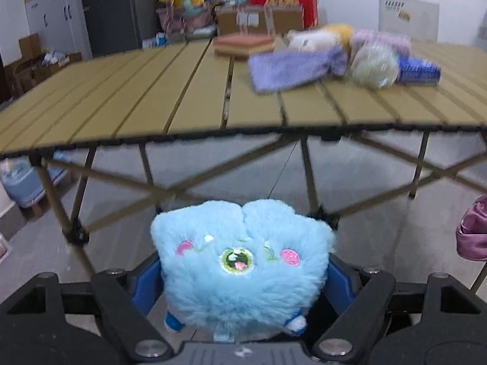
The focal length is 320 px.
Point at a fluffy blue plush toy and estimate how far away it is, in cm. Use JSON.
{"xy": [242, 273], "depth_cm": 11.5}
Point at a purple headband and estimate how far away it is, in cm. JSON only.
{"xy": [486, 231], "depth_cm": 19.1}
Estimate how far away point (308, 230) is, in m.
0.136
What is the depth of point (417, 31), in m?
1.764
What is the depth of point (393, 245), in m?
0.777
